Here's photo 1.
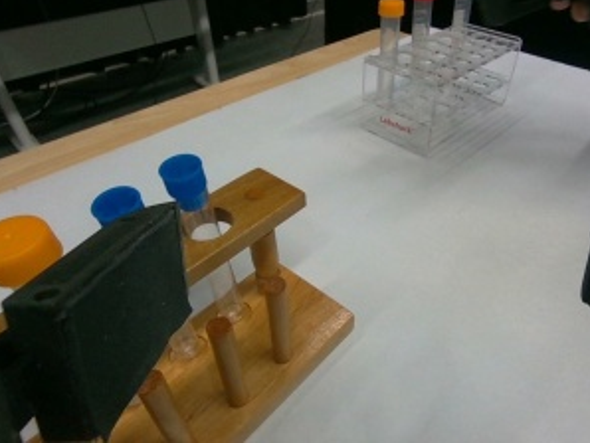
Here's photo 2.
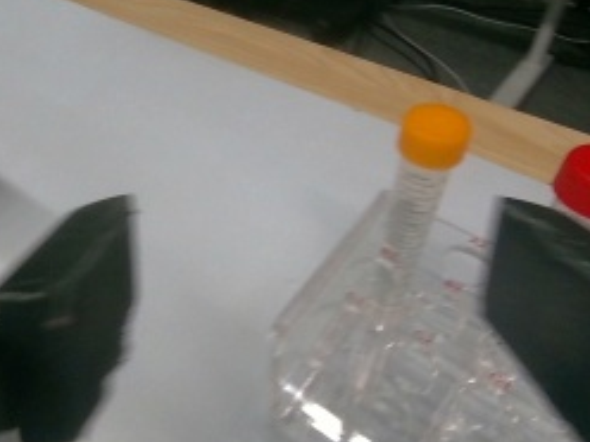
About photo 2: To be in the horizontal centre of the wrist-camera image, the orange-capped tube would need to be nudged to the left.
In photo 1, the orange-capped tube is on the left.
